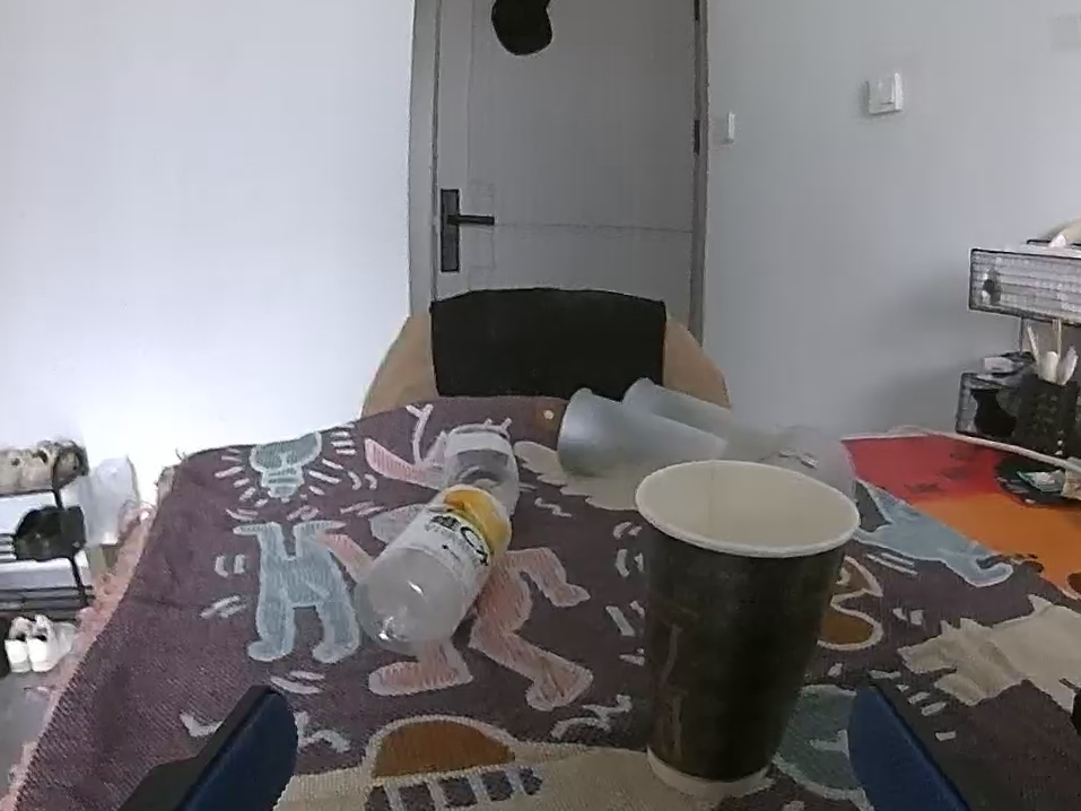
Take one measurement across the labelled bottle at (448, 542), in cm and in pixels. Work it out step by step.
Physical size: about 5.6 cm
Edges: (411, 520), (490, 568)
Size in pixels = sqrt((490 - 411)^2 + (568 - 520)^2) = 92 px
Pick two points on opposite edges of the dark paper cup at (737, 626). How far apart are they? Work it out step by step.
Physical size: about 6.8 cm
Edges: (645, 631), (821, 622)
Size in pixels = sqrt((821 - 645)^2 + (631 - 622)^2) = 176 px
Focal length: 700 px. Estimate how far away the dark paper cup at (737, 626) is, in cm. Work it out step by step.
Distance = focal length * physical size / size in pixels = 700 * 6.8 / 176 = 27.0 cm
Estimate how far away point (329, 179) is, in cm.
169.6
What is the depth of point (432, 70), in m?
1.654
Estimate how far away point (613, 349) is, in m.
0.907
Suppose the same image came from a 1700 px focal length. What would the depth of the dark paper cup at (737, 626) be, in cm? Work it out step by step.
Distance = focal length * physical size / size in pixels = 1700 * 6.8 / 176 = 65.7 cm
